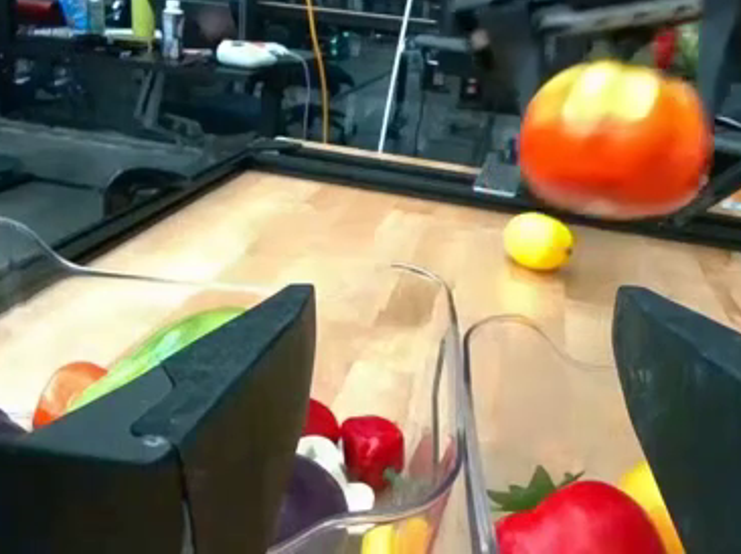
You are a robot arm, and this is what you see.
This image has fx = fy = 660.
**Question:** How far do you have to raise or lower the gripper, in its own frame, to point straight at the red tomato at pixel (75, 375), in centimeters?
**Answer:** Go 13.3 centimeters down.

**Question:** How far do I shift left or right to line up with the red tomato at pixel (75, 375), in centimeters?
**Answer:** 17.3 centimeters to the left, approximately.

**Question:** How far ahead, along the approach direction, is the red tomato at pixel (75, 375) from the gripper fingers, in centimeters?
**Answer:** 16.9 centimeters in the pointing direction.

